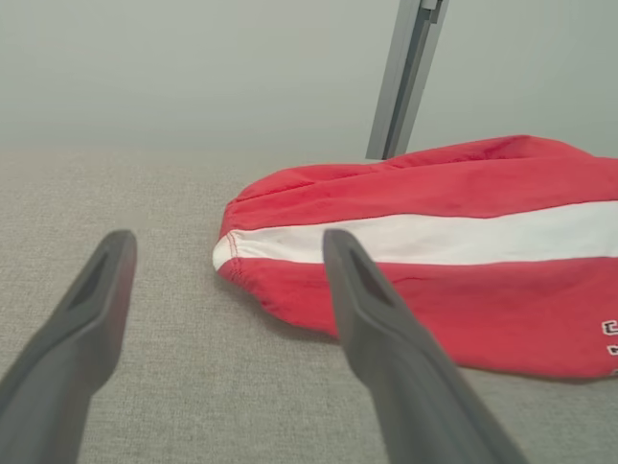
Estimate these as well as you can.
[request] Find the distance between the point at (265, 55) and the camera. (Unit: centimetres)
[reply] 70.0 cm.
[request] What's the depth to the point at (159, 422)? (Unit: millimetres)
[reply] 204 mm.
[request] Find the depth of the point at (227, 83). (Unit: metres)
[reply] 0.712 m.
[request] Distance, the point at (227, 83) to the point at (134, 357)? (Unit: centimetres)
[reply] 56.8 cm.
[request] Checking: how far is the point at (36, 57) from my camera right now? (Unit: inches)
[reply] 25.1 in.
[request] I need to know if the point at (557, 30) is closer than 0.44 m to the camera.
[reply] No.
